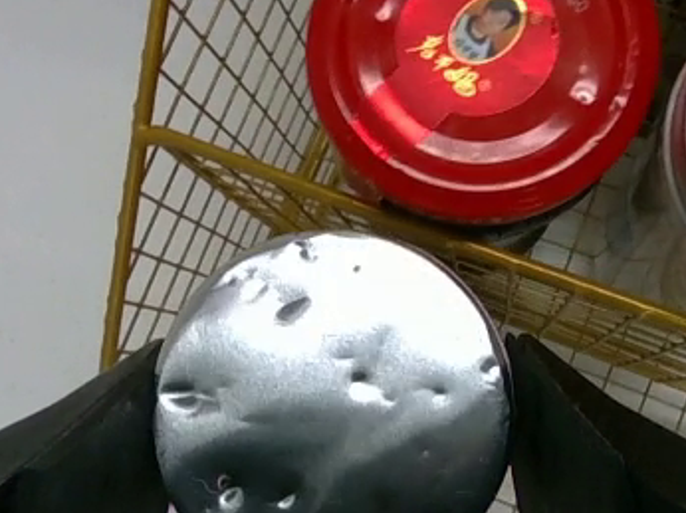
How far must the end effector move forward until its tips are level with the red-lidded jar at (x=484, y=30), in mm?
Approximately 42 millimetres.
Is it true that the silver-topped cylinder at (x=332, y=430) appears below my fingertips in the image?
Yep.
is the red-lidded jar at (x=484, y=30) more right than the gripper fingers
Yep.
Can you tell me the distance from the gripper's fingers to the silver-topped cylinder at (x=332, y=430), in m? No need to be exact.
Approximately 0.03 metres.
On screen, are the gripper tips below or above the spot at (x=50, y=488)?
Above.
